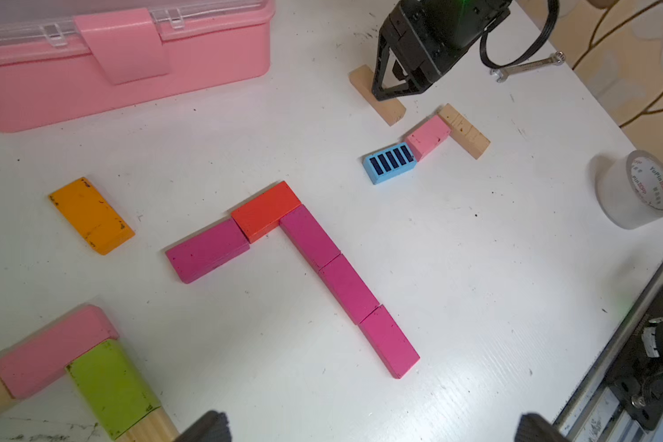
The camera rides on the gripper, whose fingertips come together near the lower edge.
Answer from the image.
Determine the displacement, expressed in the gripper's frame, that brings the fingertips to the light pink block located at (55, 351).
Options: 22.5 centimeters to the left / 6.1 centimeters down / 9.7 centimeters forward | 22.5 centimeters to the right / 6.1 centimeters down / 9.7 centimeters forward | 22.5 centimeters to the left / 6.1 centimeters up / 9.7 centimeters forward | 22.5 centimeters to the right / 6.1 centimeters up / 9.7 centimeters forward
22.5 centimeters to the left / 6.1 centimeters down / 9.7 centimeters forward
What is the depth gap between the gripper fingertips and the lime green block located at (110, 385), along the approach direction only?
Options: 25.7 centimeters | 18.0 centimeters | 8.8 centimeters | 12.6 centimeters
8.8 centimeters
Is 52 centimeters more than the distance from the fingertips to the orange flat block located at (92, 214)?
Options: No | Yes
Yes
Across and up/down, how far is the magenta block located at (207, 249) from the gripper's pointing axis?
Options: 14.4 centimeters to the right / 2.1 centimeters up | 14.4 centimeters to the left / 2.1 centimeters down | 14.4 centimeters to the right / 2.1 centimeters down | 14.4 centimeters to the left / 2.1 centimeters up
14.4 centimeters to the left / 2.1 centimeters down
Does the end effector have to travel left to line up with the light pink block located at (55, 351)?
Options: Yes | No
Yes
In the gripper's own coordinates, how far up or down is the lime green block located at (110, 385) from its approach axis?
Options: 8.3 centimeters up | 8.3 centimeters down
8.3 centimeters down
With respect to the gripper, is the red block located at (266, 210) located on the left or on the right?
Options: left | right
left
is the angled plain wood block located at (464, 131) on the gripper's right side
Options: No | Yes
Yes
